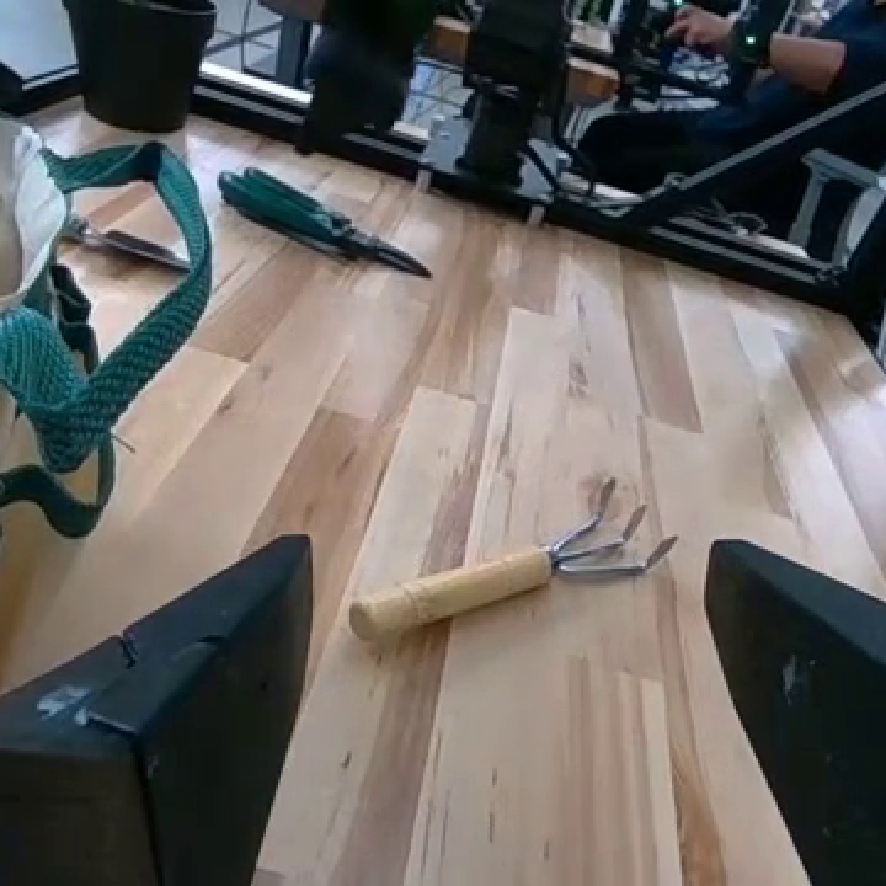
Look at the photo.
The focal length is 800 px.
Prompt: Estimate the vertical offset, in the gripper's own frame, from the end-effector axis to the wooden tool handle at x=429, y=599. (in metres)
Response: Go 0.102 m down.

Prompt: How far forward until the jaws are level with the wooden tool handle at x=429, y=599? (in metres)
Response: Roughly 0.171 m.

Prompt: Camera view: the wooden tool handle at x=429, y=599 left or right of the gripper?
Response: Hmm, left.

